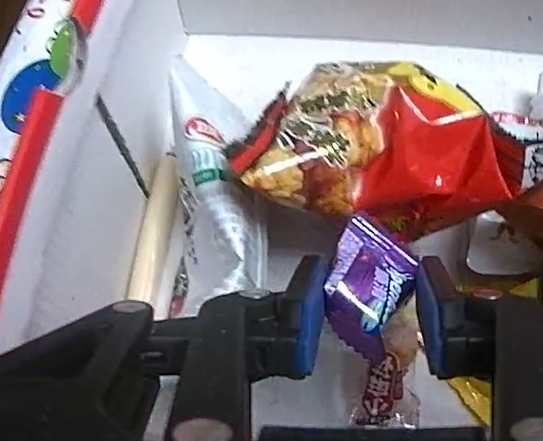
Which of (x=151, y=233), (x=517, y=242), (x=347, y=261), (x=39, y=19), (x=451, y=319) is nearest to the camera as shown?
(x=451, y=319)

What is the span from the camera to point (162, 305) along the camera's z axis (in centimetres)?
23.1

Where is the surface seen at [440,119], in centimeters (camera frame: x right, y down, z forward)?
(5.4, -3.3, 17.9)

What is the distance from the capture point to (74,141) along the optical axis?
166 mm

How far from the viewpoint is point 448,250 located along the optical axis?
22.0 cm

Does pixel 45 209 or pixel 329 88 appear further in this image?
pixel 329 88

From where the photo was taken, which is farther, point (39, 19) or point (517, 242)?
point (39, 19)

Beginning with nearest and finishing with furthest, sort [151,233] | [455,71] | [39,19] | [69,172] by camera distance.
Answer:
1. [69,172]
2. [151,233]
3. [455,71]
4. [39,19]

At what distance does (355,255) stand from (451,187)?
53 mm

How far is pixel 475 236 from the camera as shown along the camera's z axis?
20.1 cm

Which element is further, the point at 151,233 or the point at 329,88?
the point at 151,233

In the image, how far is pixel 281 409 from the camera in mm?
211

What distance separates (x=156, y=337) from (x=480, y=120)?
0.128m

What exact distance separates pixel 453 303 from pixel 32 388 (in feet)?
0.250

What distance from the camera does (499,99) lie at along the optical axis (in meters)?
0.260

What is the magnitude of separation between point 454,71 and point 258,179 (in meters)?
0.152

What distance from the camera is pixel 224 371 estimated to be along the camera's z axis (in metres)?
0.080

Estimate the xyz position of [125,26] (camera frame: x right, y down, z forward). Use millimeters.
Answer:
(-56, -69, 199)

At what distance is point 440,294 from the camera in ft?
0.371

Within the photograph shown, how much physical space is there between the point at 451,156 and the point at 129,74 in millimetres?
122

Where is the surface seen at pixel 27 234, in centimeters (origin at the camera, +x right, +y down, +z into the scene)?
(-6.5, 0.6, 14.4)

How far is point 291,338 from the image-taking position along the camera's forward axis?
0.341 feet

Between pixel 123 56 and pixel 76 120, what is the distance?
45mm
